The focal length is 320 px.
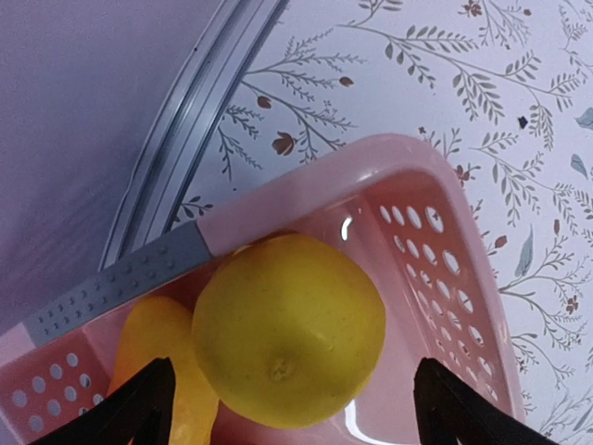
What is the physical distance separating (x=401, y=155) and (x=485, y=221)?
0.12 metres

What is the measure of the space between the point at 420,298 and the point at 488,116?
0.367 ft

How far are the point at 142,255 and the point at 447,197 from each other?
0.264ft

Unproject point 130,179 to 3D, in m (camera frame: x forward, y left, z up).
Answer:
(0.207, 0.118, 0.028)

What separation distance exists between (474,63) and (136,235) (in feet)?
0.83

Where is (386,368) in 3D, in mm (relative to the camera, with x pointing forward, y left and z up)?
(161, -53, -85)

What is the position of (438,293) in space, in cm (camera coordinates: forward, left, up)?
(11.3, -5.7, -3.0)

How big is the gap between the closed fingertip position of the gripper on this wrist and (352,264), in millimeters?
44

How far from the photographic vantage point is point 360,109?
155 mm

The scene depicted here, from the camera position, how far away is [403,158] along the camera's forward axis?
7.4cm

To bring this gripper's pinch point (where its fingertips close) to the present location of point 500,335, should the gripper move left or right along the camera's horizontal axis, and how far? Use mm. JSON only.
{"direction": "right", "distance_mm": 63}

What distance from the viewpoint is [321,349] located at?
8.8 cm

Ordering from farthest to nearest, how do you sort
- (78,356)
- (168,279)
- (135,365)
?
(78,356)
(135,365)
(168,279)

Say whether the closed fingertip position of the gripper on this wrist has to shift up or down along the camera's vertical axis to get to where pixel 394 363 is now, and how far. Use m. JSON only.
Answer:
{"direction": "down", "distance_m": 0.031}

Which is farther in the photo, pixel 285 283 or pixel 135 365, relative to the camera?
pixel 135 365

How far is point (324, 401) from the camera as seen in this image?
9.1cm

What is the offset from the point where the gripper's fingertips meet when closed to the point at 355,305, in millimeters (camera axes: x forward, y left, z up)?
(1, -19, 25)

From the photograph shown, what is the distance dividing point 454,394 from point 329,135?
0.421ft

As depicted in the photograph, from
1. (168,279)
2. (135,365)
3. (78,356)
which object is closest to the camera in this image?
(168,279)

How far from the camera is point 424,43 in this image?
15.2 cm

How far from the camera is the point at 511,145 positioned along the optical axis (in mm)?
154

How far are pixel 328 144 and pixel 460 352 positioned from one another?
117mm

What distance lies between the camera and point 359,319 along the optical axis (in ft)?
0.31

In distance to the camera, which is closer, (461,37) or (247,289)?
(247,289)

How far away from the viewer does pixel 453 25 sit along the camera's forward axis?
150 millimetres

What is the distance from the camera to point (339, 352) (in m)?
0.09

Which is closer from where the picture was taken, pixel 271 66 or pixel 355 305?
pixel 355 305
